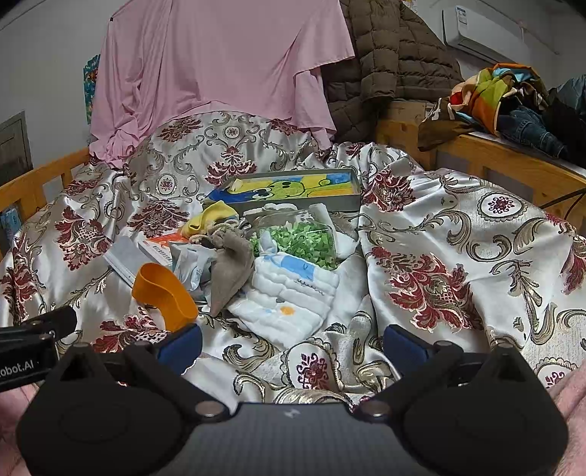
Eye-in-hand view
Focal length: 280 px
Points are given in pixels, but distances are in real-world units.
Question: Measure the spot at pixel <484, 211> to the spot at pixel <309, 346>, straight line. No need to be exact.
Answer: 33 cm

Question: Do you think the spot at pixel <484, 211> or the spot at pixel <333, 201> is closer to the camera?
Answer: The spot at pixel <484, 211>

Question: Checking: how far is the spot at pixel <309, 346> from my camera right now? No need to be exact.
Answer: 28 cm

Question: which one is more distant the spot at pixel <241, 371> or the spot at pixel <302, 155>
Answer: The spot at pixel <302, 155>

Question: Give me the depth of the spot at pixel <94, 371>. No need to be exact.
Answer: 6 cm

